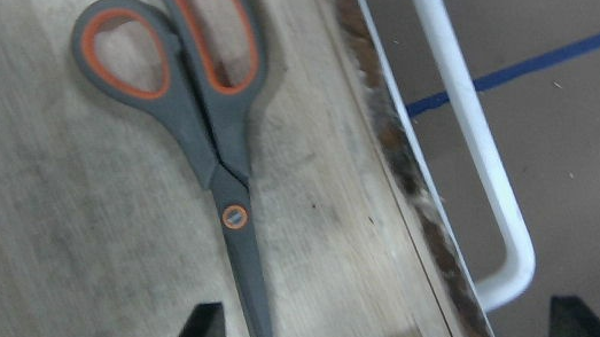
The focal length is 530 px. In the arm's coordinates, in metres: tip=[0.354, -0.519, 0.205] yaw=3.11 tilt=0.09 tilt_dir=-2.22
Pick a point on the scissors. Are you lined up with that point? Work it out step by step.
Scissors: pixel (195, 101)
Spot straight below the gripper: (361, 235)
Gap right in the picture ≈ -0.072 m
Gap up in the picture ≈ 0.064 m
Picture right, in the arm's axes = (cos(yaw), sin(yaw)) = (cos(3.11), sin(3.11)) = (-1.000, 0.032)
Picture up, in the arm's axes = (-sin(yaw), cos(yaw)) = (-0.032, -1.000)
Move = gap right × picture right + gap up × picture up = -0.072 × (-1.000, 0.032) + 0.064 × (-0.032, -1.000) = (0.070, -0.066) m
Goal = tip + move = (0.354, -0.519) + (0.070, -0.066) = (0.424, -0.585) m
Distance to move = √(0.070² + (-0.066)²) = 0.096 m
Lined up (within 0.02 m)? 0.096 ≥ 0.02, so no
